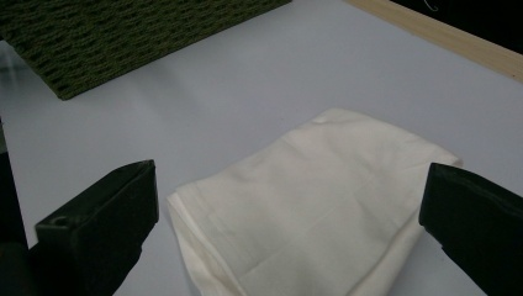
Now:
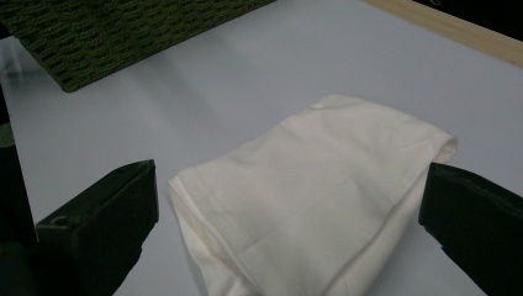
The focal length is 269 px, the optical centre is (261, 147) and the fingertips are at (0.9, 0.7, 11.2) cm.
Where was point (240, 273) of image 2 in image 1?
out of view
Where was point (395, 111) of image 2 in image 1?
[399, 130]
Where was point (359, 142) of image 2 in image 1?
[362, 160]
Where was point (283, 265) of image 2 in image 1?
[285, 290]
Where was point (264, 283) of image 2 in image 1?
out of view
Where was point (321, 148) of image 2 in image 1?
[323, 165]
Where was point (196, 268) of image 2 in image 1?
[196, 290]
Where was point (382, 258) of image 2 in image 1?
[387, 283]
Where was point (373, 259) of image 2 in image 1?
[377, 284]
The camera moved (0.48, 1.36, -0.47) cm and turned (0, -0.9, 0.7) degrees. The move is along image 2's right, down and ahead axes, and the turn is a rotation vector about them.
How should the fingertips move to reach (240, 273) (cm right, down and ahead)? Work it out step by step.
Same point in image 1: out of view, so can't triangulate
Depth by eye ≈ 18.5 cm
Right of the camera = (x - centre x) · depth / focal length = (240 - 261) · 18.5 / 269 = -1.4 cm
Down from the camera = (y - centre y) · depth / focal length = (273 - 147) · 18.5 / 269 = 8.7 cm
From the fingertips = (right, down, depth) - fingertips = (-1.4, 8.7, 18.5) - (0.9, 0.7, 11.2) = (-2.3, 8.0, 7.3) cm
Is that point where the fingertips would close? no
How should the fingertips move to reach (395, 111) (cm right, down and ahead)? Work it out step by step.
Same point in image 1: (399, 130)
Lens distortion: small
With the camera's turn undone = (399, 130) rotated by (0, 0.9, -0.7) degrees = (404, 128)
Disparity in y = 128 - 111 = 17 px
Pixels from centre = 128 - 147 = -19 px
Depth = (focal length · move down - pixels from centre · move ahead) / disparity = (269 · 1.36 - (-19) · (-0.47)) / 17 = (365.84 - 8.93) / 17 = 356.91 / 17 = 21.0 cm
Right of the camera = (x - centre x) · depth / focal length = (395 - 261) · 21.0 / 269 = 10.5 cm
Down from the camera = (y - centre y) · depth / focal length = (111 - 147) · 21.0 / 269 = -2.8 cm
From the fingertips = (right, down, depth) - fingertips = (10.5, -2.8, 21.0) - (0.9, 0.7, 11.2) = (9.6, -3.5, 9.8) cm
Is that point where the fingertips would close? no
